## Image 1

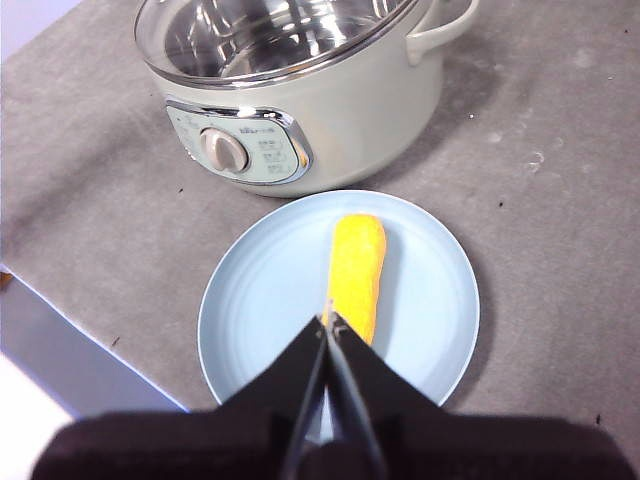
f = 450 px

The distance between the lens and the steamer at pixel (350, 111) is 12.7 in.
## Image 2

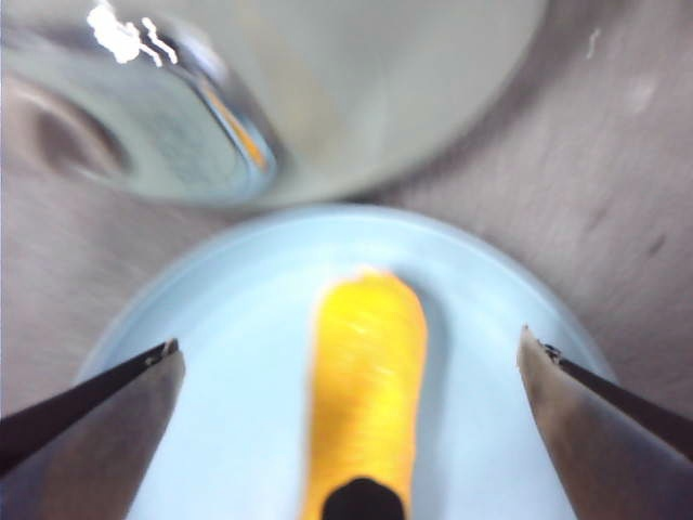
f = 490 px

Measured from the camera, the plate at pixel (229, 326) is 8.3 in away.
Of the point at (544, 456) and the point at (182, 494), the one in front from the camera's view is the point at (544, 456).
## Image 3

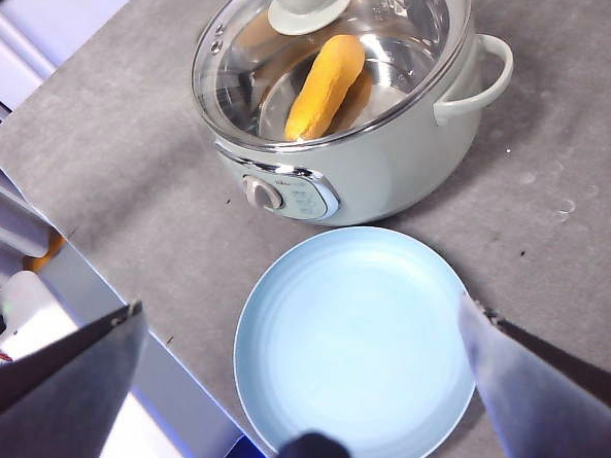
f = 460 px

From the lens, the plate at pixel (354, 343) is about 15.3 in away.
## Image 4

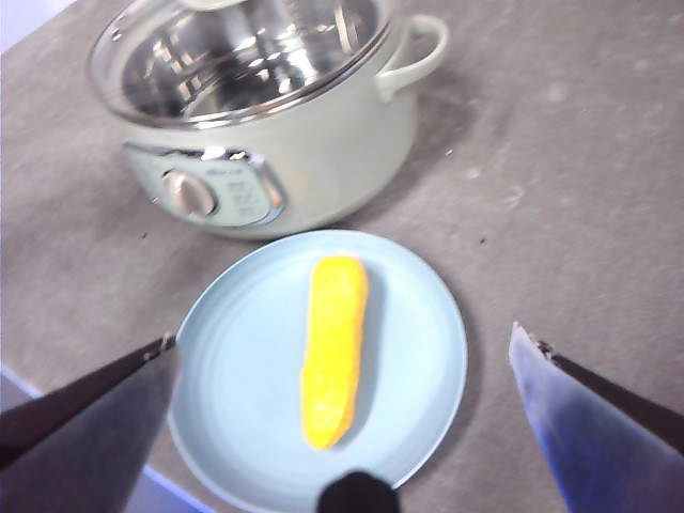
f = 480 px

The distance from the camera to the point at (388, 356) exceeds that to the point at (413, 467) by 2.3 in.
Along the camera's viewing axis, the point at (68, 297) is 16.5 in out.
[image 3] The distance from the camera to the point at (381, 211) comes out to 15.9 in.
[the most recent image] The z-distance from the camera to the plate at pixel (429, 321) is 13.2 in.
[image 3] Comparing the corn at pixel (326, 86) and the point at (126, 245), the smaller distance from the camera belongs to the corn at pixel (326, 86).
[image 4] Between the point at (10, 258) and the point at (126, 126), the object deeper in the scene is the point at (10, 258).
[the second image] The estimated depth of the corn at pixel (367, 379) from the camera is 6.6 in.
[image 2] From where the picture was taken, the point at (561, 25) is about 9.7 in away.
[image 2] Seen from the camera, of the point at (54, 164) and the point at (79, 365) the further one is the point at (79, 365).
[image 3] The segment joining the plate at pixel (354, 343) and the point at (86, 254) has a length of 13.8 in.
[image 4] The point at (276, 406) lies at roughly 12.7 in from the camera.
